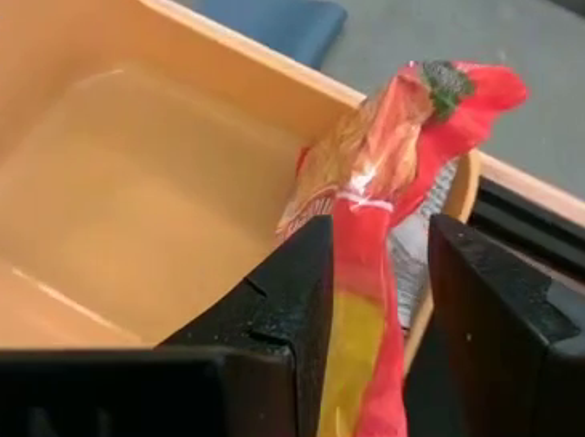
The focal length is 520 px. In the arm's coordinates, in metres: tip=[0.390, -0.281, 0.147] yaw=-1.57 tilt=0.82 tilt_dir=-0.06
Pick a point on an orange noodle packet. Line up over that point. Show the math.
Orange noodle packet: pixel (371, 215)
Going straight down, the gripper lands at: (383, 261)
Error right in the image ≈ -0.003 m
Error up in the image ≈ 0.012 m
Image right, in the arm's axes = (cos(yaw), sin(yaw)) = (cos(-1.57), sin(-1.57)) = (0.001, -1.000)
Image up, in the arm's axes = (-sin(yaw), cos(yaw)) = (1.000, 0.001)
Move = error right × image right + error up × image up = -0.003 × (0.001, -1.000) + 0.012 × (1.000, 0.001) = (0.012, 0.003) m
Target = tip + move = (0.390, -0.281) + (0.012, 0.003) = (0.402, -0.278) m
Length of the move = √(0.012² + 0.003²) = 0.012 m
Lined up before moving (within 0.02 m)? 0.012 < 0.02, so yes
